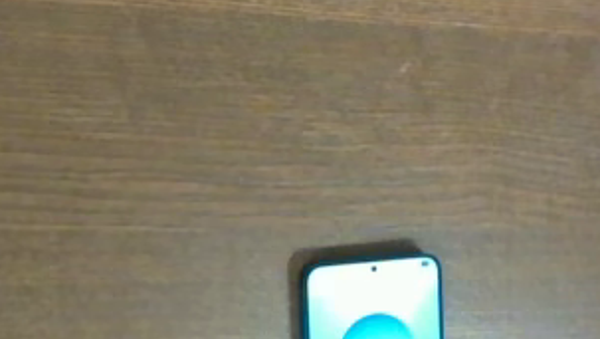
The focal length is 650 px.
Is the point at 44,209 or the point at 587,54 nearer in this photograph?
the point at 44,209

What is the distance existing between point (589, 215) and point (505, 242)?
0.06 m

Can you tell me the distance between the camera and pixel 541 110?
0.39m

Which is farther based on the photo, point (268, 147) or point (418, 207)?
point (418, 207)

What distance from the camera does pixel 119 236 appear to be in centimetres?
29.1

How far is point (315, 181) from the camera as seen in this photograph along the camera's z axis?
1.088 feet

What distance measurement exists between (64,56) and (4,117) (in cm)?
3.9

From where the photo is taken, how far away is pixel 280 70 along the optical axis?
325 mm

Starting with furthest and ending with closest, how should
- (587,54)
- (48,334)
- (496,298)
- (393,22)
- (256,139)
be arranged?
(587,54) > (496,298) > (393,22) > (256,139) > (48,334)

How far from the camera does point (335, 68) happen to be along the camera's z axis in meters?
0.34

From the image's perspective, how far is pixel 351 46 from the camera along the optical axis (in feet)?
1.12

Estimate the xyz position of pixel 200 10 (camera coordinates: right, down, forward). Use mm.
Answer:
(-48, -76, 309)

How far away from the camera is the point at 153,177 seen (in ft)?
0.98

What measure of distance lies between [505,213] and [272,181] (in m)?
0.14

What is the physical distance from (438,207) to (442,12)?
103 millimetres

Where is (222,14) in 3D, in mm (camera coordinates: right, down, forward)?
(-38, -75, 314)

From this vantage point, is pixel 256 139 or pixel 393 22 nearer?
pixel 256 139

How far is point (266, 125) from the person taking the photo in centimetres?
32.2

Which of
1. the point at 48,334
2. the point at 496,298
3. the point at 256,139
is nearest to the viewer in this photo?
the point at 48,334

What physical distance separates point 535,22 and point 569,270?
14.0cm

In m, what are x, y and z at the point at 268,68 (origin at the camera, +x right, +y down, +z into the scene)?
(-0.017, -0.050, 0.323)

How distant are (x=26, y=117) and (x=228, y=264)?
11.8 cm

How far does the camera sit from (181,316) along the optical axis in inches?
11.89
